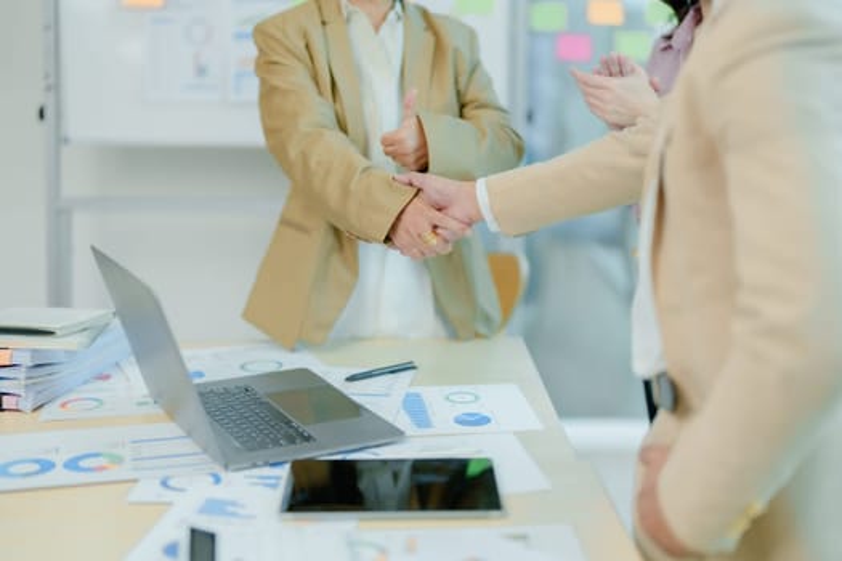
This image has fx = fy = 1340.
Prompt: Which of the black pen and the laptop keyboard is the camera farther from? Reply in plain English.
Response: It's the black pen.

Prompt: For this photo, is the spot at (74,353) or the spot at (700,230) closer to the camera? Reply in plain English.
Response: The spot at (700,230) sits closer.

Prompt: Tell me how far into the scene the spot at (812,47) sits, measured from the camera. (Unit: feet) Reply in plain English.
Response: 3.8 feet.

